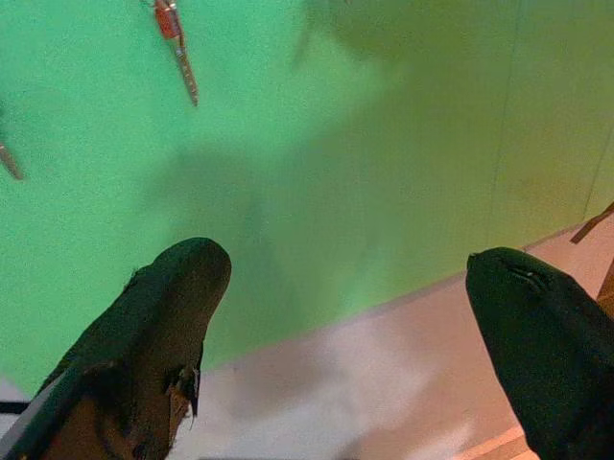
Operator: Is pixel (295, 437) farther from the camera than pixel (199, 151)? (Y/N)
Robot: Y
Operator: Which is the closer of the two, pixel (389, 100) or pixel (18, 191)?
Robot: pixel (18, 191)
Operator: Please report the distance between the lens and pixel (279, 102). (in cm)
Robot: 23.3
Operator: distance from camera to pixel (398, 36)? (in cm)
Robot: 23.4
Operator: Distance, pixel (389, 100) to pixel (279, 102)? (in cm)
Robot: 7.4
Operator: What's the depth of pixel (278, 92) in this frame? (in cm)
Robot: 23.0
